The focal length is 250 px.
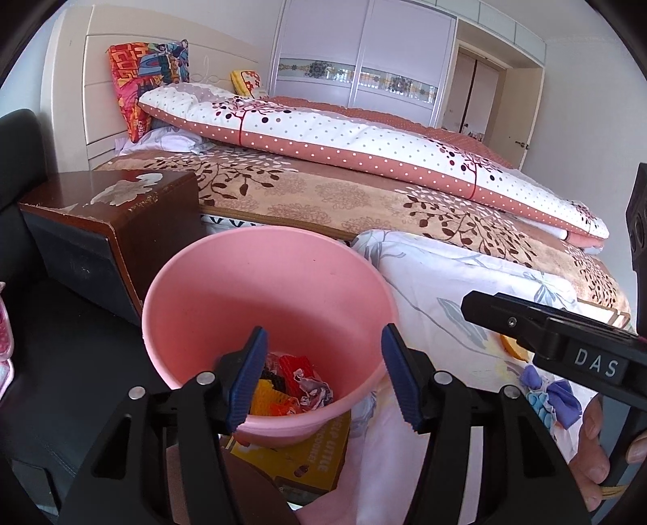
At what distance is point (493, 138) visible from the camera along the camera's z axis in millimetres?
2453

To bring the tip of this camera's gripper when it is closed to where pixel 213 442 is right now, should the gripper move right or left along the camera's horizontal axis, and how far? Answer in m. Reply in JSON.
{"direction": "left", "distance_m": 0.029}

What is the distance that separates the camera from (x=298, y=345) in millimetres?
359

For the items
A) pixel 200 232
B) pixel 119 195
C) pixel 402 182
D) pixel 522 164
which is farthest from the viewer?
pixel 522 164

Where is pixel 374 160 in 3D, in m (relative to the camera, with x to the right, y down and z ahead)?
(0.118, -0.250, 0.543)

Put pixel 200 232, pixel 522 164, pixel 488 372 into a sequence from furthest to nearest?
pixel 522 164
pixel 200 232
pixel 488 372

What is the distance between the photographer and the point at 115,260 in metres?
0.212

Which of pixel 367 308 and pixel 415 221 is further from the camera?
pixel 415 221

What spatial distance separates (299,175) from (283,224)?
155mm

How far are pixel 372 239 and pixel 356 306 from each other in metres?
0.131

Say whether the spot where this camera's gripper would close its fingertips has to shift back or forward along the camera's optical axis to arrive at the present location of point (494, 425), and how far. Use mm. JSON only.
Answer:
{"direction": "back", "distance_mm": 77}

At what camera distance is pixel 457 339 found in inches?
9.40

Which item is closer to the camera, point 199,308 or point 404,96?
point 199,308

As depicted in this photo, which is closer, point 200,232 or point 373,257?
point 373,257

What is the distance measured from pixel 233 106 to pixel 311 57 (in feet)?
6.914

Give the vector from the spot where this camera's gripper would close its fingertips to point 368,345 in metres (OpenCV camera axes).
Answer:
(0.046, 0.046, 0.112)

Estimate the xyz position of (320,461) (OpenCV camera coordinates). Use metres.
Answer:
(-0.005, 0.276, 0.272)

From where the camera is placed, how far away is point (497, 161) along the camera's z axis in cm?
113.3

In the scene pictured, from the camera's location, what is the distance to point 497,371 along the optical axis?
0.206 metres

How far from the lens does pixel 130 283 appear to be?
23.4 centimetres

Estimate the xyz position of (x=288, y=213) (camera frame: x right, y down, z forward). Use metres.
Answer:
(-0.058, -0.085, 0.394)

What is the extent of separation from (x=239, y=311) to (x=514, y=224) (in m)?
0.700

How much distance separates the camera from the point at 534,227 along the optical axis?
56.6cm

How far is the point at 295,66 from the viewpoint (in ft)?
6.253

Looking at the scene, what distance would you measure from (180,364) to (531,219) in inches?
34.95

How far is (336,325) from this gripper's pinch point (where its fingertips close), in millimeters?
182

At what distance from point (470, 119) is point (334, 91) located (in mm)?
2078
